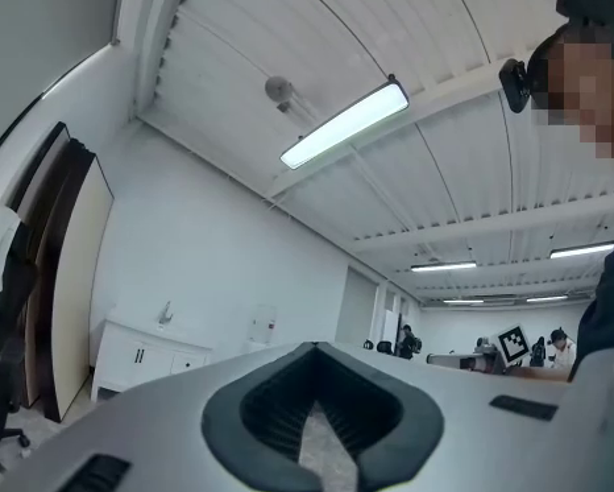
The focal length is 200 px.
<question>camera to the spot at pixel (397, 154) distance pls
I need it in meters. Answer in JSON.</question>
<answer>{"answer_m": 1.84}</answer>
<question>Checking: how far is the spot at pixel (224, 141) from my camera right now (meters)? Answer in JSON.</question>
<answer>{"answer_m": 2.23}</answer>
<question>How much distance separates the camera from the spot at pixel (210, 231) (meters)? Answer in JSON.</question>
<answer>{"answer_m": 2.38}</answer>
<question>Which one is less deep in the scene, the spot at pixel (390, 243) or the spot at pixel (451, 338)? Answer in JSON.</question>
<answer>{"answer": "spot at pixel (390, 243)"}</answer>
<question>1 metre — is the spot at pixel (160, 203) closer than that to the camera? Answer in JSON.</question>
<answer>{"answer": false}</answer>
